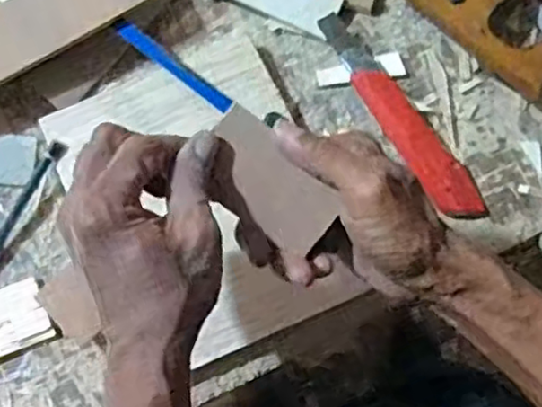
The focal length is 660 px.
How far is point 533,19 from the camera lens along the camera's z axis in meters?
0.523

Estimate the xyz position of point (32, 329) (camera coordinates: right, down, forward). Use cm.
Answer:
(-16.9, 8.9, 45.7)

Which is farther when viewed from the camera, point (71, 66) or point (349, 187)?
point (71, 66)

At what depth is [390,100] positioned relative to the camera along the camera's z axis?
0.485m

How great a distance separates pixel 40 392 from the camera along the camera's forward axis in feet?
1.504

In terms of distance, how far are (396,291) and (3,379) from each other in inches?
11.33

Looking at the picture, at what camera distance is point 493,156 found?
49.6 cm

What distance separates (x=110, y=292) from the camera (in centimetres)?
30.5

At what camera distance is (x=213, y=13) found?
0.525m

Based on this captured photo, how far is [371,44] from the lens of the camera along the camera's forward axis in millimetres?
520

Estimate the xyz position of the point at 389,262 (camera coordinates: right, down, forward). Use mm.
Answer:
(59, 30, 335)

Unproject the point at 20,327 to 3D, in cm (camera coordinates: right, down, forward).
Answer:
(-17.8, 8.8, 45.8)

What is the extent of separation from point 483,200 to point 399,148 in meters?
0.073

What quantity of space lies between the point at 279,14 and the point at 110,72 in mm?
138

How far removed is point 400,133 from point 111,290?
0.861ft

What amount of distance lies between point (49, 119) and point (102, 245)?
0.221 m

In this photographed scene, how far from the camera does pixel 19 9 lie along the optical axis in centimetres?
45.7

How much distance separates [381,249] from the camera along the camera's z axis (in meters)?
0.329

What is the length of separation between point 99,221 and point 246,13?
277 mm
